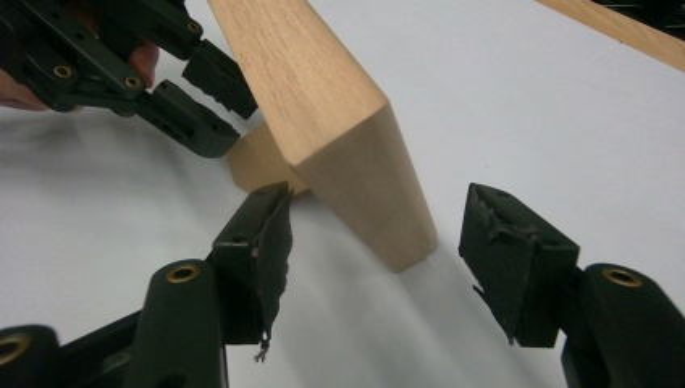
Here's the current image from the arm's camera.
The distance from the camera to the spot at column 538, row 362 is 16.0cm.
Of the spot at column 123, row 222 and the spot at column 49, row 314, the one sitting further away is the spot at column 123, row 222.
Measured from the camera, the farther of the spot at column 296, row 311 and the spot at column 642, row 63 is the spot at column 642, row 63.
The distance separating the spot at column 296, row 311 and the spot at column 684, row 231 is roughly 22.3cm.
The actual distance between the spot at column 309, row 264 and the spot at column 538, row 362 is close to 11.8cm.
